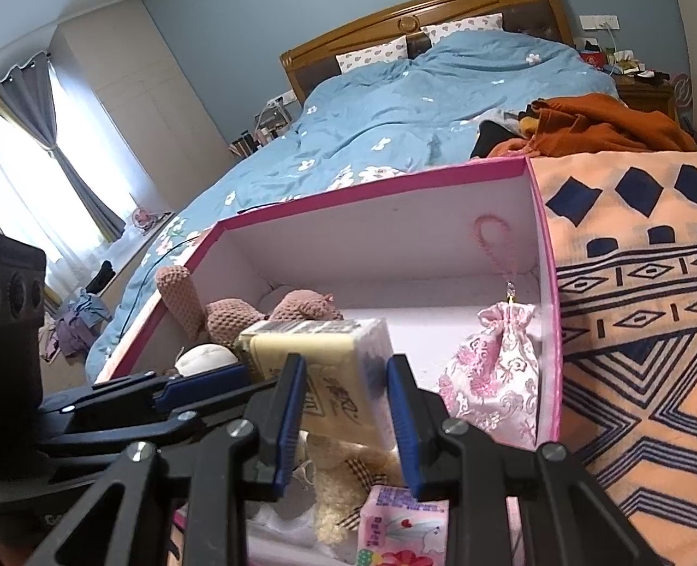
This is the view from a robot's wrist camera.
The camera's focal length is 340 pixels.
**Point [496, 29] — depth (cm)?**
Approximately 117.2cm

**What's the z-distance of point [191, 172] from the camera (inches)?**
Approximately 90.7in

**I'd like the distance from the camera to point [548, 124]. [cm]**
Approximately 42.1cm

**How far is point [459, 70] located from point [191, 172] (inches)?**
Approximately 80.3in

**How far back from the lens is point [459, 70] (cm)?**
Approximately 114.7cm

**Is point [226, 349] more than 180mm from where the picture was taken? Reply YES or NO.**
YES

